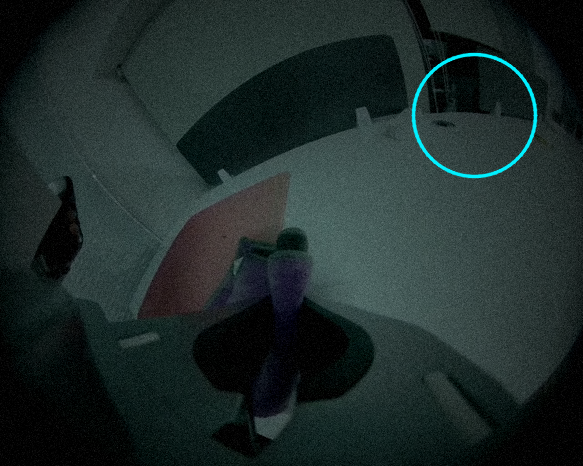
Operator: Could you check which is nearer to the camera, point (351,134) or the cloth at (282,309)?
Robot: The cloth at (282,309), by the look of it.
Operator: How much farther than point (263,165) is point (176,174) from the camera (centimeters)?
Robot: Point (176,174) sits 19.2 cm further back.
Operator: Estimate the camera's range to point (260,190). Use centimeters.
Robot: I'd say 32.4 cm.
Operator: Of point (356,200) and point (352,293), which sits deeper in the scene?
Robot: point (356,200)
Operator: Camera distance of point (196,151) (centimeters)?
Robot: I'd say 43.1 cm.
